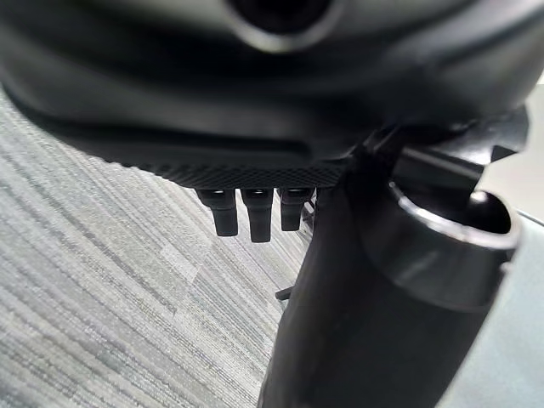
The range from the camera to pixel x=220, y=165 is 7 centimeters.
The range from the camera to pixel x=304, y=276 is 8 centimeters.
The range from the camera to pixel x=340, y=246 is 6 centimeters.
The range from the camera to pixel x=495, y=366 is 41 centimeters.
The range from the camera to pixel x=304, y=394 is 7 centimeters.
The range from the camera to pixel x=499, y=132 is 6 centimeters.
